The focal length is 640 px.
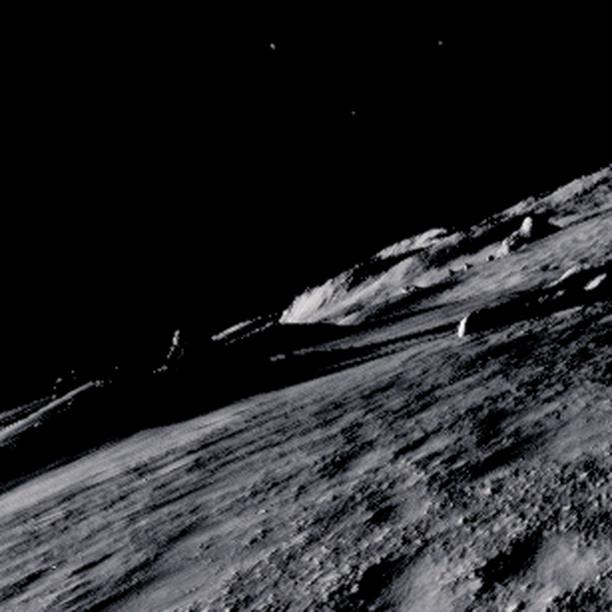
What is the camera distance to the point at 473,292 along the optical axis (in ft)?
227

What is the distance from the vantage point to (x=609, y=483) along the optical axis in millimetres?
4521

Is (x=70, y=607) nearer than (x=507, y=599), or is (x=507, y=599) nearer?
(x=507, y=599)

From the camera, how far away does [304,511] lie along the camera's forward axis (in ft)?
22.5

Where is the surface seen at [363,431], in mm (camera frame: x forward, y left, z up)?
(10234, -980, -2094)

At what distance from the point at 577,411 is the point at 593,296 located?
47.1 ft

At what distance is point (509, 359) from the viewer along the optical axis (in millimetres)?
12349

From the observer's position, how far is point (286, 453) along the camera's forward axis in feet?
35.4

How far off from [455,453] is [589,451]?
1.82 metres

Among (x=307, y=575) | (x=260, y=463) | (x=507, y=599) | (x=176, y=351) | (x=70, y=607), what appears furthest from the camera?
(x=176, y=351)

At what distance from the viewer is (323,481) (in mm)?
7874

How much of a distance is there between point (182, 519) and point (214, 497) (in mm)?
753

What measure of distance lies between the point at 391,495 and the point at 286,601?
1942 mm

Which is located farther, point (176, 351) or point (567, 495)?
point (176, 351)

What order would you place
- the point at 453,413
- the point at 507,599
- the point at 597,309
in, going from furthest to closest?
the point at 597,309
the point at 453,413
the point at 507,599

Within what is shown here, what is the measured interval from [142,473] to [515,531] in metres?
11.8

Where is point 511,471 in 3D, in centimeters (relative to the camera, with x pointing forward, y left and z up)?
(564, -194, -157)

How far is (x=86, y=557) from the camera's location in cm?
851

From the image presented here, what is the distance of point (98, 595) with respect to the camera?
21.6 feet

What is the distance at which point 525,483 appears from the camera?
205 inches

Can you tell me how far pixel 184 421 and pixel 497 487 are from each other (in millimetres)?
19665

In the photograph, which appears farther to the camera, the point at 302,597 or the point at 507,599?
the point at 302,597

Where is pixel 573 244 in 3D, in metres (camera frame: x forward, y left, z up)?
(75.10, -32.83, 7.34)
